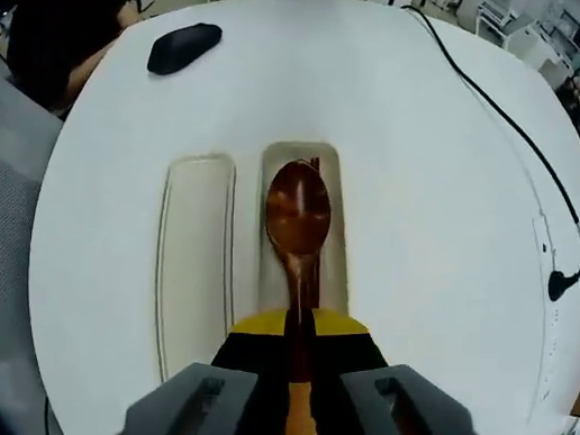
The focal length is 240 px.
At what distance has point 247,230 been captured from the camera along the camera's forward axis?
6.14 inches

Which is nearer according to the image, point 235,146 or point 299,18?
point 235,146

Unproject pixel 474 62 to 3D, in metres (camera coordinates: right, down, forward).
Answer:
(0.329, -0.268, 0.252)

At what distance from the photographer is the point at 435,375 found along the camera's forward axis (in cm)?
12.4

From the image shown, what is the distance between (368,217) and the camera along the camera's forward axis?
0.529ft

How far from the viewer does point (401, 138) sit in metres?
0.18

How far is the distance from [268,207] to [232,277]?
0.05 meters

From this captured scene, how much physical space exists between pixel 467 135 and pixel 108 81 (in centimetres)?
45.3

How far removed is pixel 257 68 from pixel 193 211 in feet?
0.53

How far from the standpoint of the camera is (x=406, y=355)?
0.13 m

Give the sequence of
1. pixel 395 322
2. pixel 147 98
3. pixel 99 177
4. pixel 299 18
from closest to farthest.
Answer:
1. pixel 395 322
2. pixel 99 177
3. pixel 147 98
4. pixel 299 18

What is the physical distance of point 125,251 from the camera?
14.8 cm

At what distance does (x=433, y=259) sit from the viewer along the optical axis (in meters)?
0.15

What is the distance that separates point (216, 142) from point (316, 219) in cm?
10.6

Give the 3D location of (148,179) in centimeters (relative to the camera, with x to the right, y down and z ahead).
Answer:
(-11.5, -2.9, 16.6)

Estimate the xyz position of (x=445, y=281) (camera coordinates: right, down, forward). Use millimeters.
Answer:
(117, 51, 147)

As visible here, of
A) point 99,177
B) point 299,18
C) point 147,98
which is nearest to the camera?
point 99,177

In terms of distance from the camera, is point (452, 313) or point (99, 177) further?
point (99, 177)

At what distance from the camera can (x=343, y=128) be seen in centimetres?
18.4

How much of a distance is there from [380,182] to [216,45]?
0.816 feet

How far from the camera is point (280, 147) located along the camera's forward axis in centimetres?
17.6

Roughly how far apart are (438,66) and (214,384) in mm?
384

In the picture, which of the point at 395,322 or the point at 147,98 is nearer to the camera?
the point at 395,322
